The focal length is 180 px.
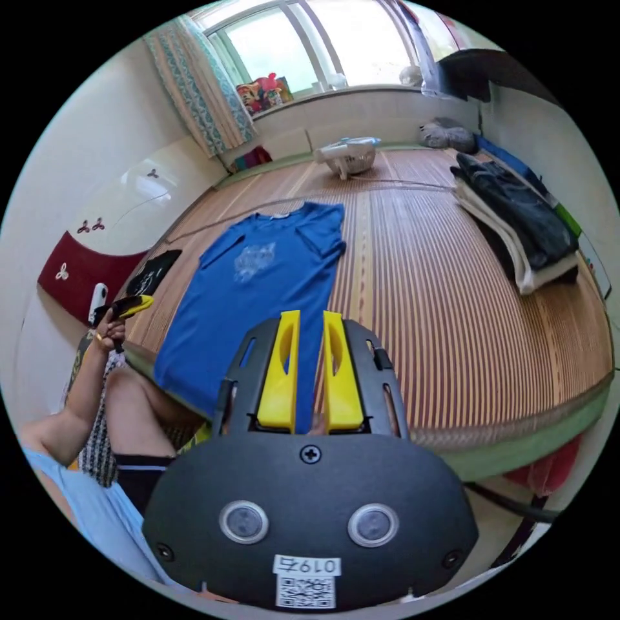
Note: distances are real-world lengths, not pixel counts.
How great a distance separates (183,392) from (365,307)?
0.623m

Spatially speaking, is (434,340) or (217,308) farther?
(217,308)

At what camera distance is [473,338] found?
29.5 centimetres

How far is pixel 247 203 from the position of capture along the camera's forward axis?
1.048 metres

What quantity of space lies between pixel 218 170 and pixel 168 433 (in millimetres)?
2658

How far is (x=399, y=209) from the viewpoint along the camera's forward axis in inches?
22.35

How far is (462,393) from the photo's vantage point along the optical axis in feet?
0.842

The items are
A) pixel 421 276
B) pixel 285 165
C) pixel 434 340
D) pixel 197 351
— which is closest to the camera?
pixel 434 340

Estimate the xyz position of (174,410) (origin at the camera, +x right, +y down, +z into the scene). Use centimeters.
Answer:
(-64.8, 45.1, 65.4)

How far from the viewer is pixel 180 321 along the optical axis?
0.615 metres

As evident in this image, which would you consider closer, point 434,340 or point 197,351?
point 434,340

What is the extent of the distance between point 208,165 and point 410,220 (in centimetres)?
239.5

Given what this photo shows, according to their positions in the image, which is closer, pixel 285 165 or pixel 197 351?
pixel 197 351

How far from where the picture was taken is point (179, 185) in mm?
1296

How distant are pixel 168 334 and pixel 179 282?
32.7 cm

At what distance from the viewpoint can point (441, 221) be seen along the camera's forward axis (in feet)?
1.569

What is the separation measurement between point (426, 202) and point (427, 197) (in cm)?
4.6

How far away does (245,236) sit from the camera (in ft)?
2.450

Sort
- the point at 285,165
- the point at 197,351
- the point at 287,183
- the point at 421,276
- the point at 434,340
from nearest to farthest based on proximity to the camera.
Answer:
the point at 434,340 < the point at 421,276 < the point at 197,351 < the point at 287,183 < the point at 285,165

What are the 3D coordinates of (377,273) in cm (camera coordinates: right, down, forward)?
(18.0, -11.2, 45.5)

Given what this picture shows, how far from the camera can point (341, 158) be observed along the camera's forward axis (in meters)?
0.786

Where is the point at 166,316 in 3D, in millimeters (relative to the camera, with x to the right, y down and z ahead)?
(-651, 1, 680)

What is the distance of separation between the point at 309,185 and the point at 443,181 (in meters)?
0.750
